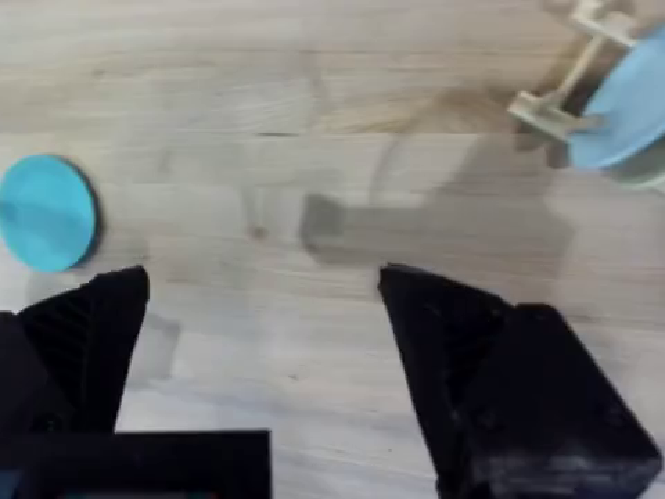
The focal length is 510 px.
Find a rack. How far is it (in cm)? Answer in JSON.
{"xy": [560, 111], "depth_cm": 34.6}
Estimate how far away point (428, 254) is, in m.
0.397
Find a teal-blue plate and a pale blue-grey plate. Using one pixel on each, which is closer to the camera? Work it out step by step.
Teal-blue plate: at (49, 212), depth ≈ 49.5 cm
Pale blue-grey plate: at (643, 94), depth ≈ 28.5 cm
Compare the depths: 28.5 < 49.5
Closer: pale blue-grey plate
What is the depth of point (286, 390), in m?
0.450
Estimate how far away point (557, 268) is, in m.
0.372
